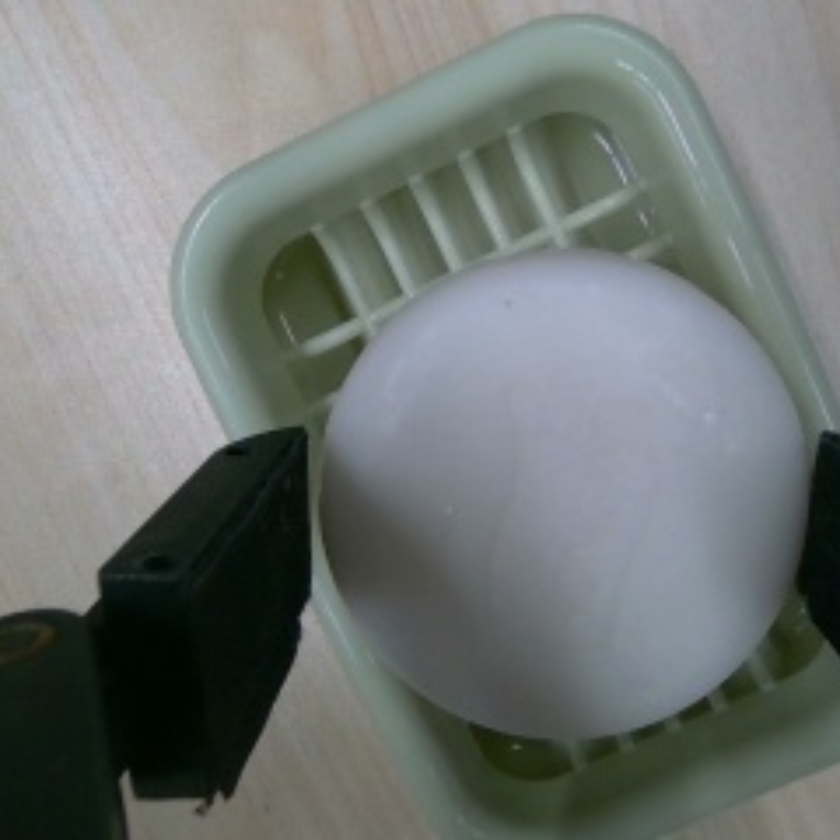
Would the centre of the photo get closer to the pale green square tray at (x=547, y=148) if the pale green square tray at (x=547, y=148) were nudged slightly rightward? no
If x were measured leftward from the right edge, which of the round white soap and the image centre would have the higher x, the object or the centre? the centre
Poking the round white soap so it moves away from the image's vertical centre line: right or left side? left
